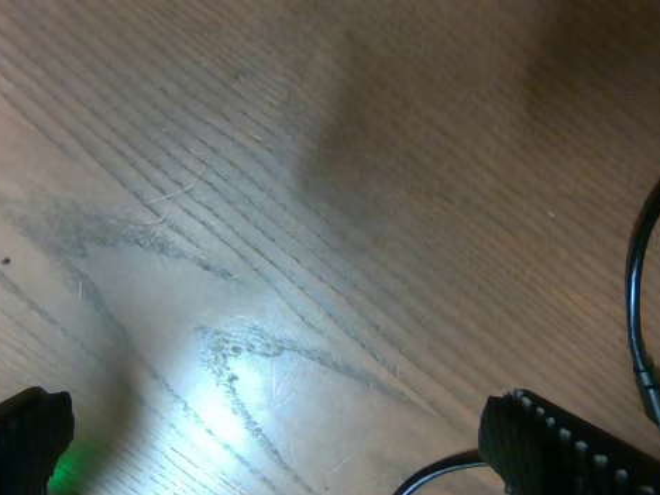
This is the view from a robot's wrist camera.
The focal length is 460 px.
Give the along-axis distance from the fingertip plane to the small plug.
0.076 m.

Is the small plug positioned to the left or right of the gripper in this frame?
Right.

